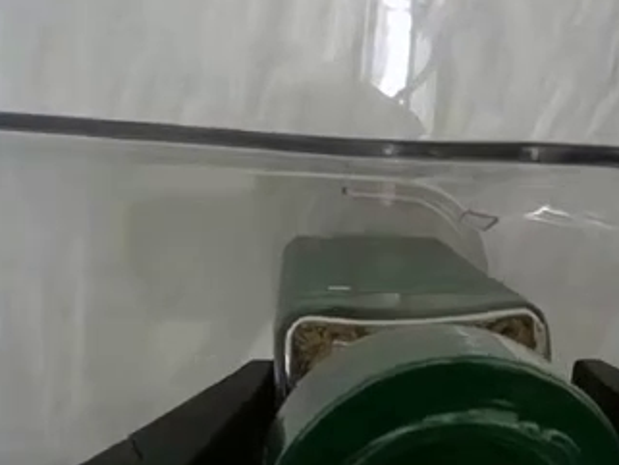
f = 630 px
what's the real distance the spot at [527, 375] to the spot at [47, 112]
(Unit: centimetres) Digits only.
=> 14.0
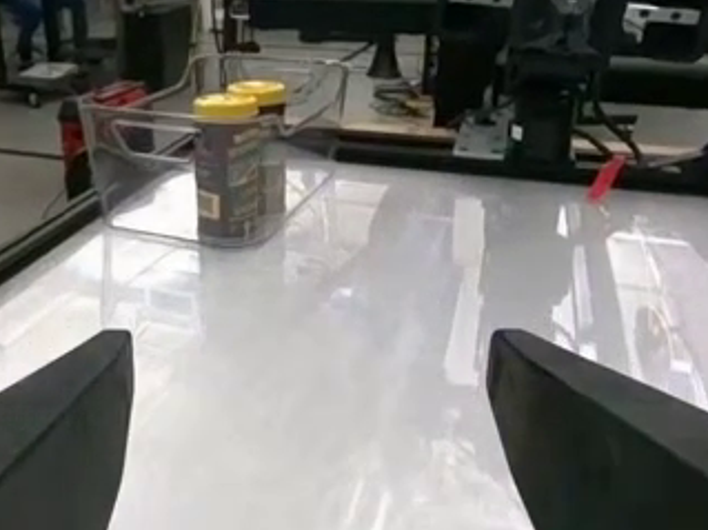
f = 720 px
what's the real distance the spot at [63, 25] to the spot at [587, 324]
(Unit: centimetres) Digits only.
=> 529.6
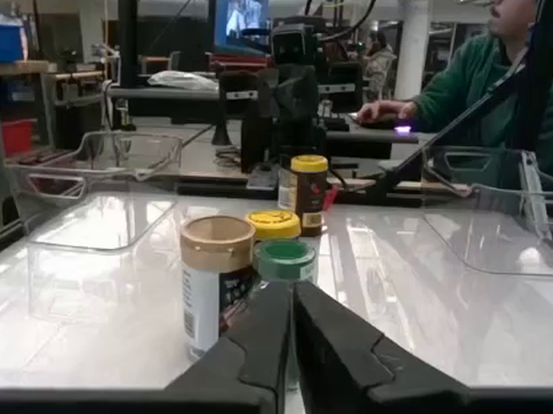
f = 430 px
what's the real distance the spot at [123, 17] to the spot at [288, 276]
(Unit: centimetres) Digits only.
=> 108.0
